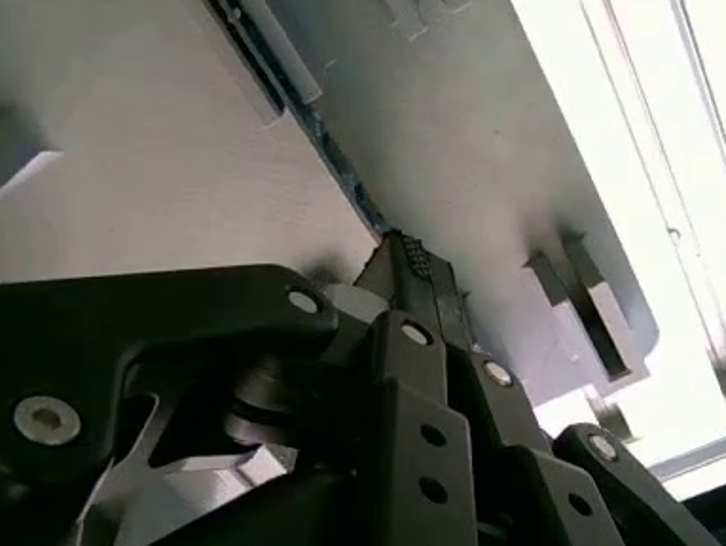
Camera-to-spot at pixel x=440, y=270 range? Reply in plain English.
The image puts the spot at pixel x=440, y=270 at a depth of 16.1 cm.

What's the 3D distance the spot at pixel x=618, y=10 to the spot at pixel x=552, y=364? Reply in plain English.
From the spot at pixel x=618, y=10 to the spot at pixel x=552, y=364 it is 10.1 cm.

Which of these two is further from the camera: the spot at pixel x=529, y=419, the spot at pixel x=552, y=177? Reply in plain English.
Seen from the camera, of the spot at pixel x=529, y=419 and the spot at pixel x=552, y=177 the further one is the spot at pixel x=552, y=177.

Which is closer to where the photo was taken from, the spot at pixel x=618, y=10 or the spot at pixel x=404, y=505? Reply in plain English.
Depth-wise, of the spot at pixel x=618, y=10 and the spot at pixel x=404, y=505, the nearer is the spot at pixel x=404, y=505.

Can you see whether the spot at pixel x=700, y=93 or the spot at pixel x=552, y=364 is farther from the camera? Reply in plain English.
Of the spot at pixel x=700, y=93 and the spot at pixel x=552, y=364, the one with the larger depth is the spot at pixel x=552, y=364.

